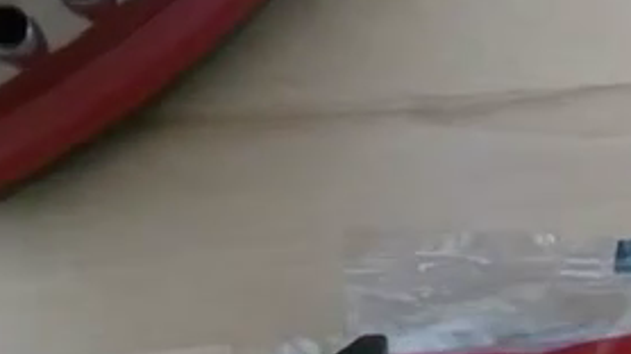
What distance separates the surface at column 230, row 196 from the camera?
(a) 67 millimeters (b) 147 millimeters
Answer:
(b)
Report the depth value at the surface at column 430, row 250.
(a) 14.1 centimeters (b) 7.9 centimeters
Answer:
(a)
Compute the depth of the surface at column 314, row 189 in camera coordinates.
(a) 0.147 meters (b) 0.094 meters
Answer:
(a)
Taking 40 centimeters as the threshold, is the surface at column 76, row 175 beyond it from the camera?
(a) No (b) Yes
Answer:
(a)
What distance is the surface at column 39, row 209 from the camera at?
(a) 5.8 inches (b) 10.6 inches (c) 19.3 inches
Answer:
(a)
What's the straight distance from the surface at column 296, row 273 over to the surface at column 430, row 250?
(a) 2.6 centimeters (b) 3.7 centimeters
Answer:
(a)
